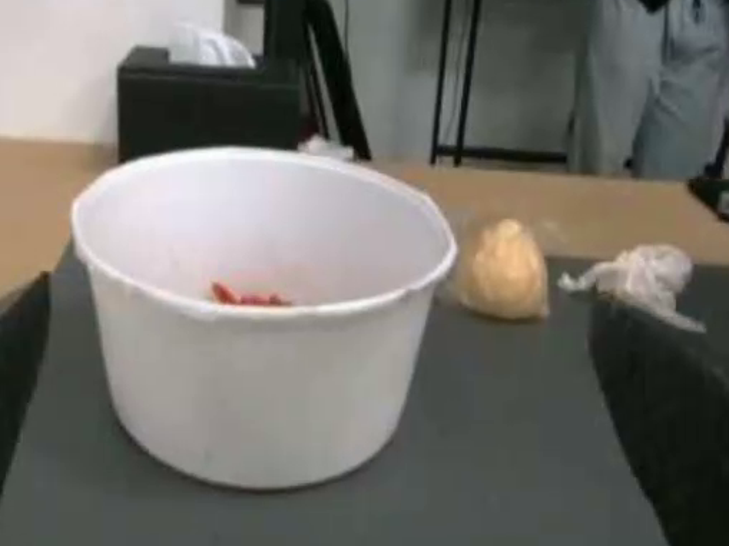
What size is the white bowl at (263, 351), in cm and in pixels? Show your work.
True size ~ 21.8 cm
Edge pixels: (263, 151), (263, 489)
Size in pixels = 489 - 151 = 338 px
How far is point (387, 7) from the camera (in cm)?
290.3
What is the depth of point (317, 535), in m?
0.360
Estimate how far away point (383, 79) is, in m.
2.994
